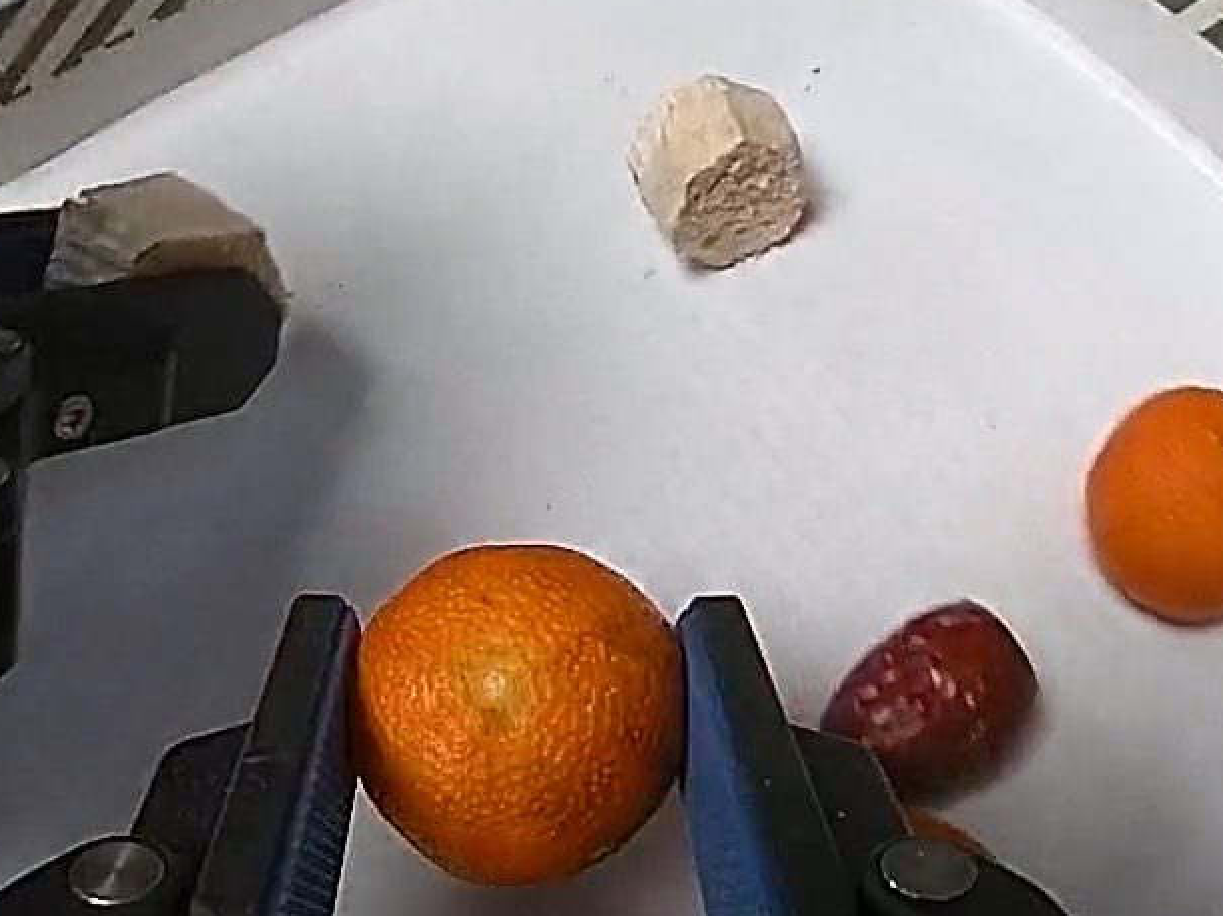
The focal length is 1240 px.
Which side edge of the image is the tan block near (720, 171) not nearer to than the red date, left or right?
Right
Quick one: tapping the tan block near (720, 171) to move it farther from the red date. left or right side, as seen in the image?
Right
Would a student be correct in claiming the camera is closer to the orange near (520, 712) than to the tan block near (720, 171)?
Yes
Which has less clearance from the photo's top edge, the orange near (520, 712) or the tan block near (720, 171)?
The tan block
